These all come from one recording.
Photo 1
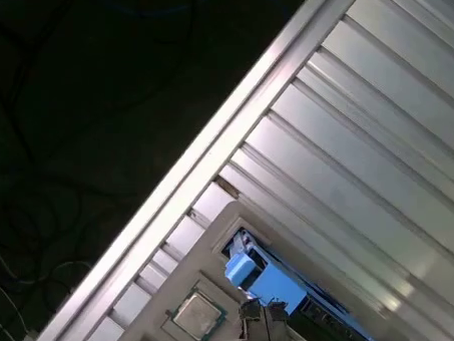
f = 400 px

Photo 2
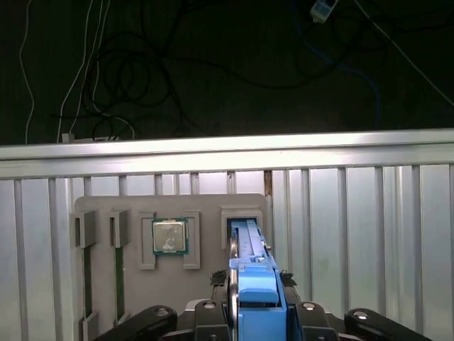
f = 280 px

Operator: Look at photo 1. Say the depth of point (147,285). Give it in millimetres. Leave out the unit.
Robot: 371
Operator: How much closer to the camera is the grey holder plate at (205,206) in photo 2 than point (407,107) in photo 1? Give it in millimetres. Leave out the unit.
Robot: 81
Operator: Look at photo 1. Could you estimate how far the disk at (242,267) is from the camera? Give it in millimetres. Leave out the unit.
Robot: 209
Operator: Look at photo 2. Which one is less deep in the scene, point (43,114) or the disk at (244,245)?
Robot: disk at (244,245)
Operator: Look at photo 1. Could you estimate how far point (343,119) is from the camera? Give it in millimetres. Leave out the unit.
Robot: 377
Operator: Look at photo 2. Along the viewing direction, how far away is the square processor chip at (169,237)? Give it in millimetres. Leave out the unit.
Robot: 286
